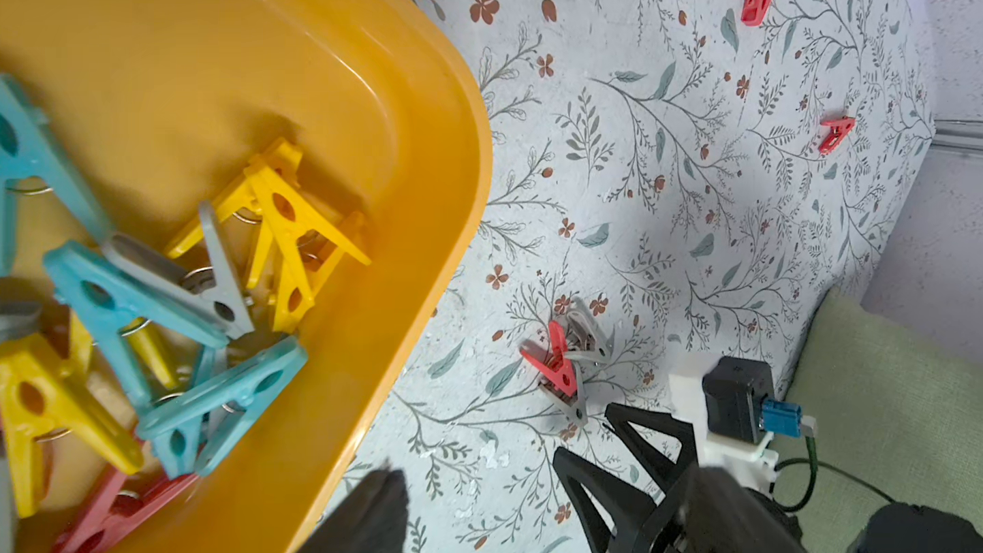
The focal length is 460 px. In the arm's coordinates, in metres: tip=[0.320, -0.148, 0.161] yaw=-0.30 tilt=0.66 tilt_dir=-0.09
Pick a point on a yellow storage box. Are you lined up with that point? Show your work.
Yellow storage box: at (425, 111)
Where the gripper would land if lowered vertically: (380, 284)
Error right in the image ≈ 0.029 m
Error up in the image ≈ 0.061 m
Image right, in the arm's axes = (cos(yaw), sin(yaw)) = (cos(-0.30), sin(-0.30)) = (0.955, -0.296)
Image up, in the arm's axes = (-sin(yaw), cos(yaw)) = (0.296, 0.955)
Move = error right × image right + error up × image up = 0.029 × (0.955, -0.296) + 0.061 × (0.296, 0.955) = (0.046, 0.050) m
New position = tip + move = (0.320, -0.148) + (0.046, 0.050) = (0.366, -0.098) m
Distance to move = √(0.046² + 0.050²) = 0.068 m
Lined up (within 0.02 m)? 0.068 ≥ 0.02, so no
